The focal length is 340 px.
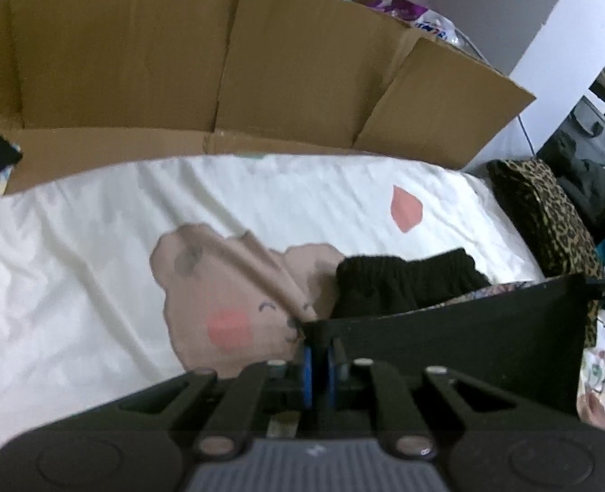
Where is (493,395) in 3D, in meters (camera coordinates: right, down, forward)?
(0.051, 0.040, 0.072)

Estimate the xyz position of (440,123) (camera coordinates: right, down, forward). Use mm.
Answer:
(203, -186, 446)

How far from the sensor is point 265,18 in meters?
0.292

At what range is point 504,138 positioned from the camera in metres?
0.525

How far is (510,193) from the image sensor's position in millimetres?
490

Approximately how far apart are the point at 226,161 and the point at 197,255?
0.135m

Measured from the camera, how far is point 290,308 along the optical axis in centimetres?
28.4

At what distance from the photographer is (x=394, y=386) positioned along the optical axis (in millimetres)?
81

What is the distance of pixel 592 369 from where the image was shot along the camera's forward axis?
360mm

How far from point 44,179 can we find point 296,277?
13.64 inches

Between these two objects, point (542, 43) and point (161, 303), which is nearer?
point (161, 303)

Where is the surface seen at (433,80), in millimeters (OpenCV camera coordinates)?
(164, -216, 370)

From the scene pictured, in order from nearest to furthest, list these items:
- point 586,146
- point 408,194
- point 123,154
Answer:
point 123,154 < point 408,194 < point 586,146

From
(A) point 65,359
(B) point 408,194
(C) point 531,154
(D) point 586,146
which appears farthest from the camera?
(D) point 586,146

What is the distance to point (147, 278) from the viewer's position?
0.261 m

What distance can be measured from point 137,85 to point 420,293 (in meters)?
0.374

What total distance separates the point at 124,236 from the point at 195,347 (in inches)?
4.84

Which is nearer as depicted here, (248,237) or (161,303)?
(161,303)

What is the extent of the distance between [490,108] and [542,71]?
144 millimetres

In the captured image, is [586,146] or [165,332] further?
[586,146]

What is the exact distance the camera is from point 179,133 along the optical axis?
38.8 centimetres

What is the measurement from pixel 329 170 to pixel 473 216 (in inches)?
9.50

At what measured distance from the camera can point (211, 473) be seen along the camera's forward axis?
49mm
